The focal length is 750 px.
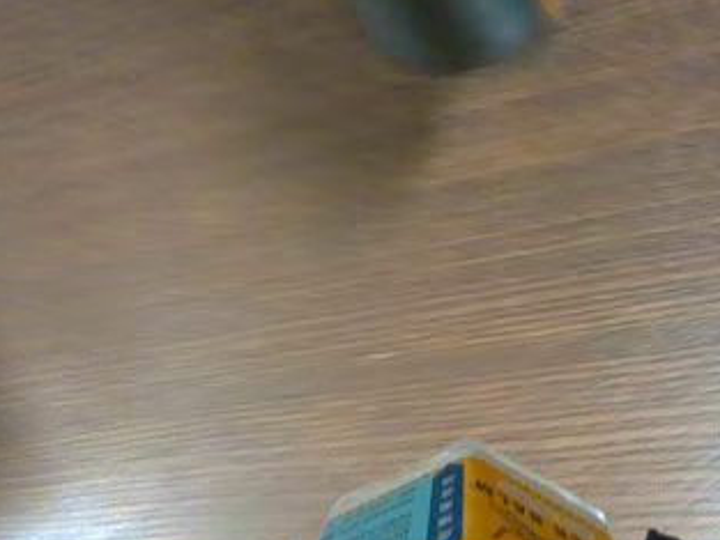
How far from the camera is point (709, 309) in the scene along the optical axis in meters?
0.161

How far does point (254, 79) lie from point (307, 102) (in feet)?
0.047

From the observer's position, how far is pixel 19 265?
21.9cm

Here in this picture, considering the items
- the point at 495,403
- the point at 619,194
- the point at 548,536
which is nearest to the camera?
the point at 548,536

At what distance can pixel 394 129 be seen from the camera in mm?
175

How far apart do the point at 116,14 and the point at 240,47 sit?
34 mm

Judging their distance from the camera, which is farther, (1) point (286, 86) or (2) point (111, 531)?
(2) point (111, 531)

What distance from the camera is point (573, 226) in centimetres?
16.7

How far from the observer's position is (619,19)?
0.507ft

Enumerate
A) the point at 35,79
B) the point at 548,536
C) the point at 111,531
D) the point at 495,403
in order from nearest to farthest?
the point at 548,536 → the point at 495,403 → the point at 35,79 → the point at 111,531

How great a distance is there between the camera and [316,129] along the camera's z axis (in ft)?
0.596

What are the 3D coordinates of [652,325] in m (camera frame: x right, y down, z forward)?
(0.067, 0.013, 0.166)

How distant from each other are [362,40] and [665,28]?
6.6 cm

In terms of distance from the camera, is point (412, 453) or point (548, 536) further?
point (412, 453)

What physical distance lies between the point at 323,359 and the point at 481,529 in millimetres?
126

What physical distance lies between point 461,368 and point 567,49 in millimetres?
78

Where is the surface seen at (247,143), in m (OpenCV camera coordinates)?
(-0.027, -0.031, 0.188)

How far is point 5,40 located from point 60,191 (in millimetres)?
40

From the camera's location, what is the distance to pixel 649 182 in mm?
159

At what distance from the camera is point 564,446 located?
179mm

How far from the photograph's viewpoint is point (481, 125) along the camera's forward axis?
0.553 ft

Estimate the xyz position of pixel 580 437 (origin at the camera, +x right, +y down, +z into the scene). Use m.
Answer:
(0.055, 0.041, 0.177)

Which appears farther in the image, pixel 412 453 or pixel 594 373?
pixel 412 453
